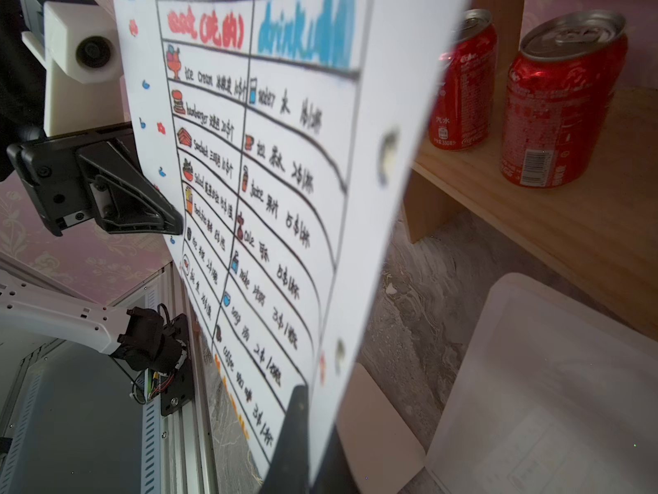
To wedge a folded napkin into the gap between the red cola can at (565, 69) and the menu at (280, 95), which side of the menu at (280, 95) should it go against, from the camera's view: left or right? right
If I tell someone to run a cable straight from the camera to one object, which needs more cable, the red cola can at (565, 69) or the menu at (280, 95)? the red cola can
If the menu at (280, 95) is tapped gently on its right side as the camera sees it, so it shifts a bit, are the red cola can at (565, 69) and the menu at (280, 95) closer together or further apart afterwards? further apart
